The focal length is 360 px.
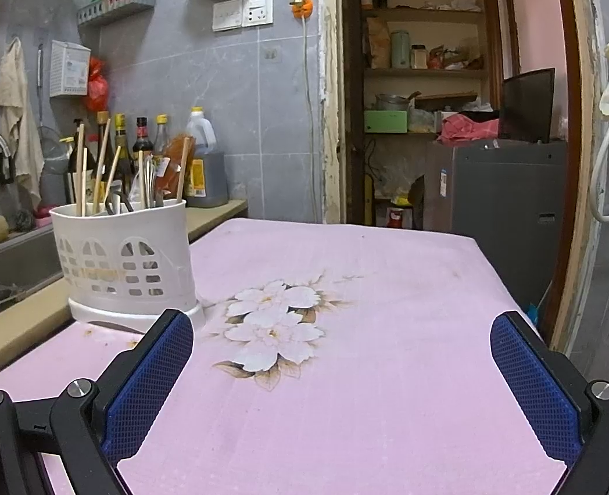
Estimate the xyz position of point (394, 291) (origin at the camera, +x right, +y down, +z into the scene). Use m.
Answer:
(0.105, 0.053, 0.409)

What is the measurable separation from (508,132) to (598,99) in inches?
29.98

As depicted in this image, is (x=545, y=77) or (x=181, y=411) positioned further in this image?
(x=545, y=77)

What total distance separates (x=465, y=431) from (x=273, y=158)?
80.0 cm

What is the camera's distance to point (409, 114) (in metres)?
1.888

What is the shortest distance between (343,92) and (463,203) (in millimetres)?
595

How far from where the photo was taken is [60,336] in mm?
320

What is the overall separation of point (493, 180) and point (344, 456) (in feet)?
3.811

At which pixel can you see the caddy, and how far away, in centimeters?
(123, 264), 31.9 centimeters

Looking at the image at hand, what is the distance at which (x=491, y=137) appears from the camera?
4.986 feet

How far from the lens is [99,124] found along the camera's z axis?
30.26 inches

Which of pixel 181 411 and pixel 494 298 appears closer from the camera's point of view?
pixel 181 411

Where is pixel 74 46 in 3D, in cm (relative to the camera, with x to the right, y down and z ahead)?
(-67.6, -53.7, 73.9)

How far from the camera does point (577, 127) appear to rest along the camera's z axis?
73.0 cm

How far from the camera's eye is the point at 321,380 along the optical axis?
27.3 centimetres

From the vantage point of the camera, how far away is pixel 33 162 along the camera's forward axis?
69.9cm

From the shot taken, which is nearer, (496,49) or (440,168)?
(440,168)

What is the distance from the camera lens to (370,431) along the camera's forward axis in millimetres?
215
